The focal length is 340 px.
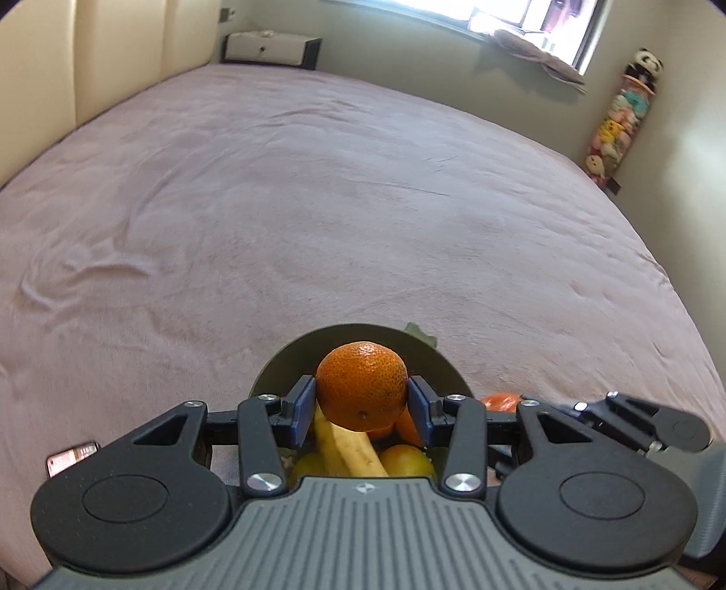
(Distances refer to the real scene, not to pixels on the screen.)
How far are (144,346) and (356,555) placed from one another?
348 mm

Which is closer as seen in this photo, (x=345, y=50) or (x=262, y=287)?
(x=262, y=287)

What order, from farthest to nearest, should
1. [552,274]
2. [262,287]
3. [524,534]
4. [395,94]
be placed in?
[395,94] > [552,274] > [262,287] > [524,534]

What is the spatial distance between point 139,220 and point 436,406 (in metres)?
0.51

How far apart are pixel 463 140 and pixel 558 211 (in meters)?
0.39

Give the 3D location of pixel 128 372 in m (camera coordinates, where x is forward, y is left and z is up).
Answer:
(0.279, 0.241, -0.070)

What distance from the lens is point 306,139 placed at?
2.355ft

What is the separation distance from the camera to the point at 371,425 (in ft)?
0.47

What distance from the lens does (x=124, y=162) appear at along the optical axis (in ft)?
1.70

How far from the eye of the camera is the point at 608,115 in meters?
1.66

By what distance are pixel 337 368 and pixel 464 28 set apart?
7.650 ft

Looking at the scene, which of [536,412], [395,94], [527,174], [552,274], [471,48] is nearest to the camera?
[536,412]

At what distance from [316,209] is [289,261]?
0.14 meters

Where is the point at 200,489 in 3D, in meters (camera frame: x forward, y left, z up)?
(0.054, 0.033, -0.037)

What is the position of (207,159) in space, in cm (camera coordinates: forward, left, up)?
(57.6, 31.1, 28.5)

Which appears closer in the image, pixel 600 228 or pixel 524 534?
pixel 524 534

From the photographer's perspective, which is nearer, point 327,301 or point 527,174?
point 327,301

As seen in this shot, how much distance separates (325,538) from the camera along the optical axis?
47mm

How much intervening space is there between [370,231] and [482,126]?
3.382 feet

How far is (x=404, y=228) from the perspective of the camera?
1.810ft

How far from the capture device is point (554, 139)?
1.97 meters

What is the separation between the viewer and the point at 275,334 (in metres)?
0.36

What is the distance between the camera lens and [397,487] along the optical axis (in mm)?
61
